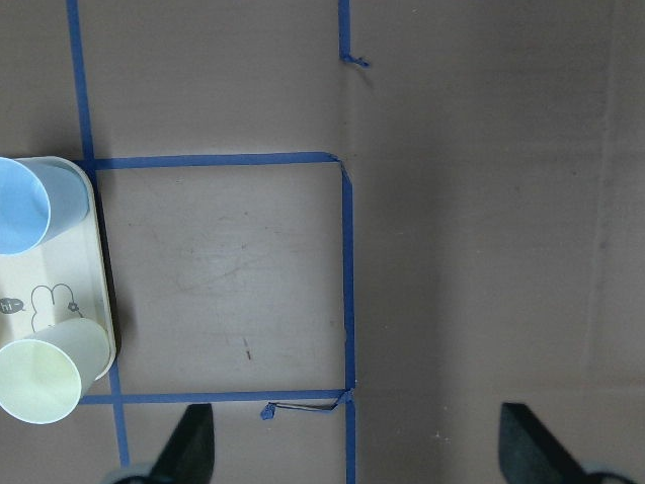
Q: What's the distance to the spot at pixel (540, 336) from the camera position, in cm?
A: 47cm
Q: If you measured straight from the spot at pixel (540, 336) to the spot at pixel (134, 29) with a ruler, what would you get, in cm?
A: 48cm
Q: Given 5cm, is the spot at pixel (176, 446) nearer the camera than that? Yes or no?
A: no
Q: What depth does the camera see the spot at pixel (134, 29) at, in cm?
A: 42cm
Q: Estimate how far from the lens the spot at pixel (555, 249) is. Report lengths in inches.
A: 18in
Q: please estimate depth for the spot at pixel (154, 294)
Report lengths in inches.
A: 18in
